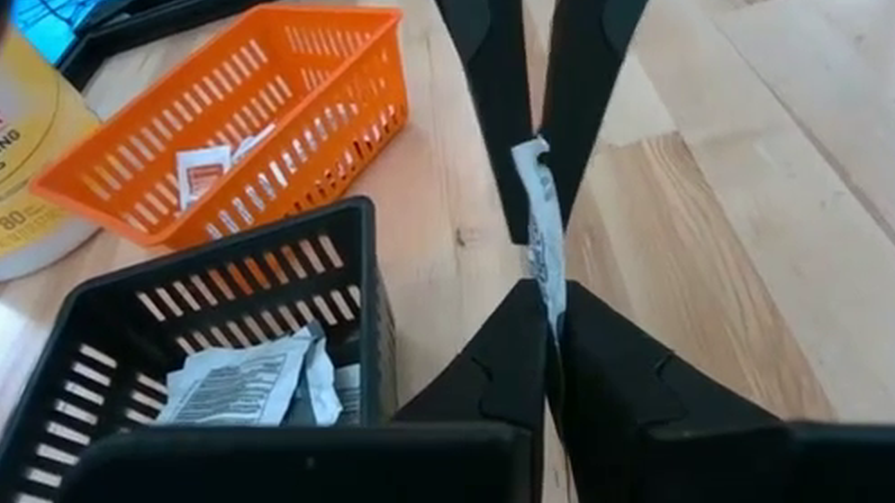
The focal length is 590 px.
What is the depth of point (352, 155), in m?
0.283
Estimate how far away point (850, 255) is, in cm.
19.6
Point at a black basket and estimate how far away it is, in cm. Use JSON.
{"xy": [235, 292], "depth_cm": 21.0}
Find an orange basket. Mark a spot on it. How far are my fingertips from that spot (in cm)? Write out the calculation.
Where the fingertips would meet: at (551, 311), depth ≈ 11.0 cm
Orange basket: at (299, 69), depth ≈ 35.0 cm
Forward = object depth - fingertip depth = 35.0 - 11.0 = 24.0 cm
Right of the fingertips ≈ -12.9 cm
Down from the fingertips ≈ -10.3 cm
Straight-line distance = √(forward² + right² + down²) = √(24.0² + (-12.9)² + (-10.3)²) = 29.1 cm
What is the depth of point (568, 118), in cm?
11.9
